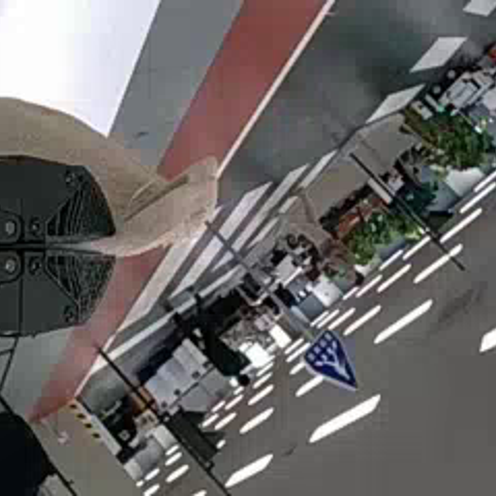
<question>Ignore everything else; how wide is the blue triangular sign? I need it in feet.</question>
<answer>The real-world width of the blue triangular sign is close to 1.3 feet.</answer>
